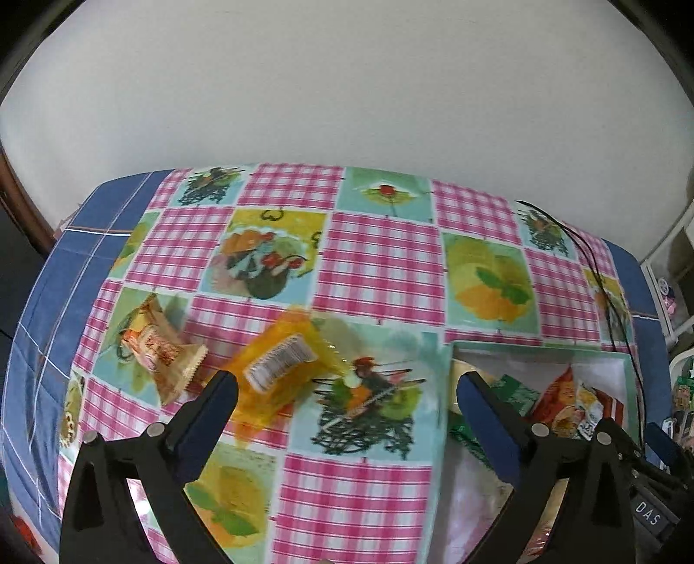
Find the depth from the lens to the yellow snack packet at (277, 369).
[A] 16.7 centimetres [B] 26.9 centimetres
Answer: [A]
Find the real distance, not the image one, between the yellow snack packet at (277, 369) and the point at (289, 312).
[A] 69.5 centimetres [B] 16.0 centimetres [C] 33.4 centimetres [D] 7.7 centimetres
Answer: [D]
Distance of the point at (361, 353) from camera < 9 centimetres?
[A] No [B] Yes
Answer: [A]
